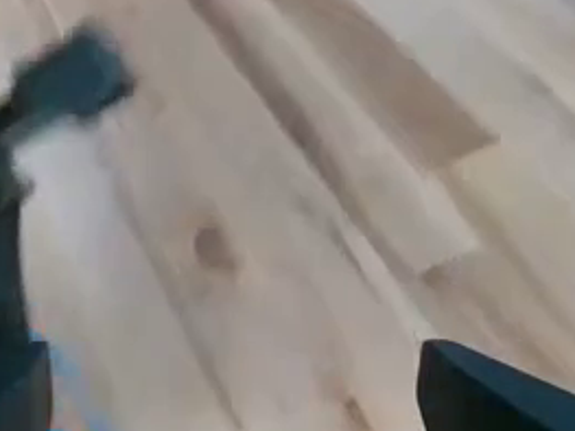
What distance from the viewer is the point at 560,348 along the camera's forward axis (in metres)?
0.299

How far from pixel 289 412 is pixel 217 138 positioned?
16.6 centimetres

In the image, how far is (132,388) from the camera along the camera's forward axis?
298mm

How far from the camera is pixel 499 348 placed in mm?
300

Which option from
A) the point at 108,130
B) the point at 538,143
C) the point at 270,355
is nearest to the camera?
the point at 270,355

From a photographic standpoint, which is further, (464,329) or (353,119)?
(353,119)

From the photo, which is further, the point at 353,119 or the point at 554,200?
the point at 353,119

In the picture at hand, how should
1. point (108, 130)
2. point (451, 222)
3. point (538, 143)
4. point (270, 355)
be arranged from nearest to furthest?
1. point (270, 355)
2. point (451, 222)
3. point (538, 143)
4. point (108, 130)

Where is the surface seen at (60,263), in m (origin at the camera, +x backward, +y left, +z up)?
(-0.344, 0.115, -0.024)

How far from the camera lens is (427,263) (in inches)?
12.97

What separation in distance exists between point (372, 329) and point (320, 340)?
23 millimetres

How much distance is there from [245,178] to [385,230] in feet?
0.256

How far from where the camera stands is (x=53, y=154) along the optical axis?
396mm

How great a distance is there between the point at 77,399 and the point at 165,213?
107 mm

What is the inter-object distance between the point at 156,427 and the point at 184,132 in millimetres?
175

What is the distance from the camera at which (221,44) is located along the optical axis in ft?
1.460

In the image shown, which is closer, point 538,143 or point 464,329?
point 464,329

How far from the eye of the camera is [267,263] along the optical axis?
336 millimetres

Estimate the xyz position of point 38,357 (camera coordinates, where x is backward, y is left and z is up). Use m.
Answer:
(-0.094, 0.035, -0.020)

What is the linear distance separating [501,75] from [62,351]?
272 millimetres

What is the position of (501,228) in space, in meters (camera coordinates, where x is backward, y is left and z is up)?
(-0.339, -0.096, -0.006)

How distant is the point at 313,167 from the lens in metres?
0.372

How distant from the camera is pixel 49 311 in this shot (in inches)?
12.84
